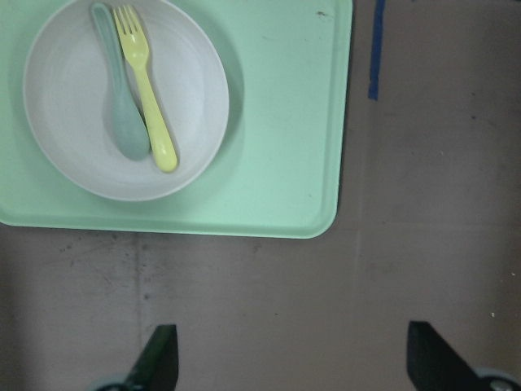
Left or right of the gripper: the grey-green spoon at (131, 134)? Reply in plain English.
Relative to the gripper, the grey-green spoon at (131, 134) is on the left.
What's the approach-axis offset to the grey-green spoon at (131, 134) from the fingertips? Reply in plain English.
Looking down the gripper's axis, the fingertips are behind the grey-green spoon at (131, 134) by 23.6 centimetres.
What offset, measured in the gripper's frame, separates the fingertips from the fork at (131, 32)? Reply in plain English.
For the tool tip to get to the fork at (131, 32), move it 13.9 centimetres left, 19.6 centimetres up and 22.2 centimetres forward.
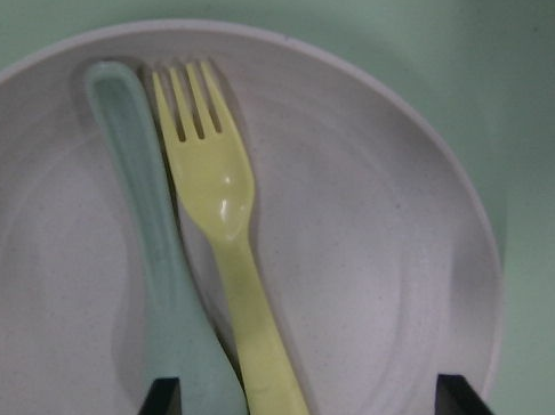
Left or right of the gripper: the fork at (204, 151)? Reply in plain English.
Relative to the gripper, the fork at (204, 151) is on the left.
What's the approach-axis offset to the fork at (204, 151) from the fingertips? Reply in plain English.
Looking down the gripper's axis, the fingertips are behind the fork at (204, 151) by 1.5 centimetres.
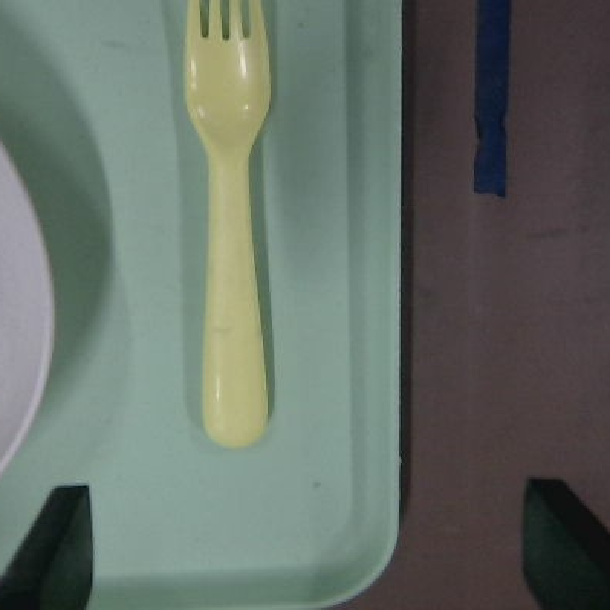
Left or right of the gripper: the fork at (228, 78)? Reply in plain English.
Relative to the gripper, the fork at (228, 78) is on the left.
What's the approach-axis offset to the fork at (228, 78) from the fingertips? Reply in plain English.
Looking down the gripper's axis, the fingertips are behind the fork at (228, 78) by 5.5 centimetres.
